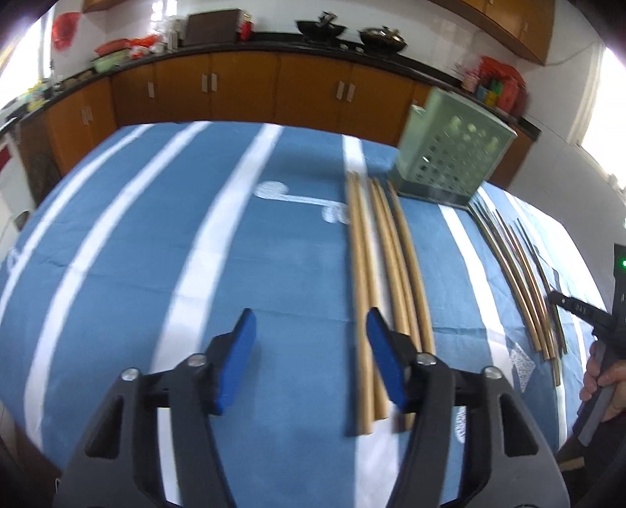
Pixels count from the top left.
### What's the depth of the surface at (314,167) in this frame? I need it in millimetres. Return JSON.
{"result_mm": 281}

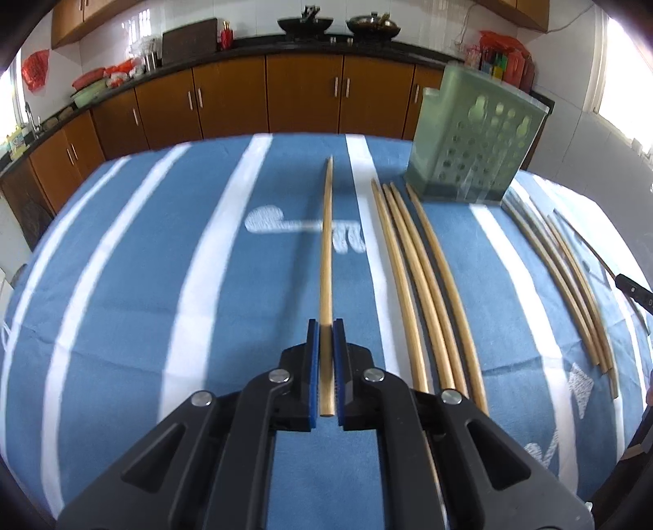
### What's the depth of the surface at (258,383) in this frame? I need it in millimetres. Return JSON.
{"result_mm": 69}

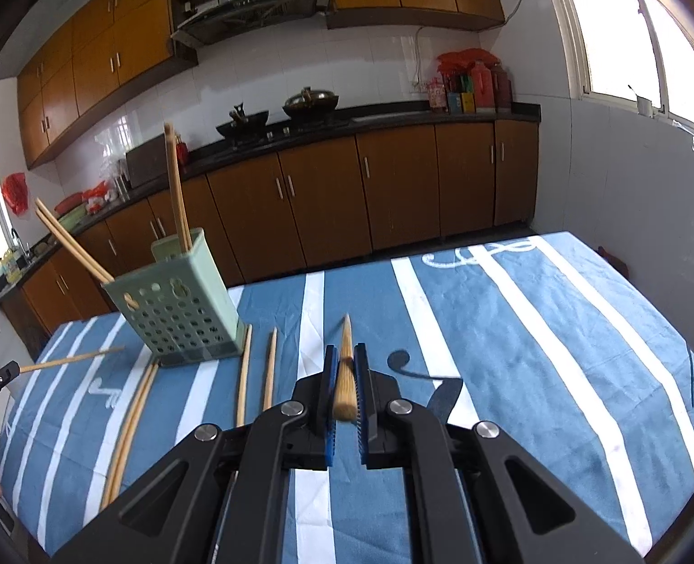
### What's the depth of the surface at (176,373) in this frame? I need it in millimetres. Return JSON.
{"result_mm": 286}

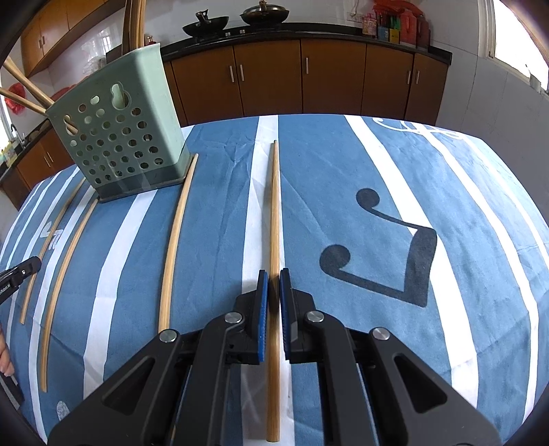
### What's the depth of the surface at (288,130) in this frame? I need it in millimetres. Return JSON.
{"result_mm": 249}

